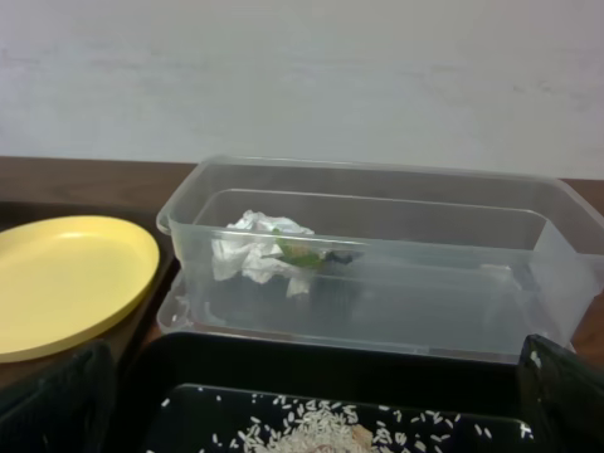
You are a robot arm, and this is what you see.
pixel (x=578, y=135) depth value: 570 mm.
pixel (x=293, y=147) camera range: 594 mm.
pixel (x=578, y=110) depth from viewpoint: 552 mm.
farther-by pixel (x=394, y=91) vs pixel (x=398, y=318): 251 mm.
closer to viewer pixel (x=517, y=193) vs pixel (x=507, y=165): Pixel (x=517, y=193).
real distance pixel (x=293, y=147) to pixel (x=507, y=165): 317 mm.
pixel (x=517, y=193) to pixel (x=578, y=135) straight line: 314 mm.
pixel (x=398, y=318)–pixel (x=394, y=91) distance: 359 mm.
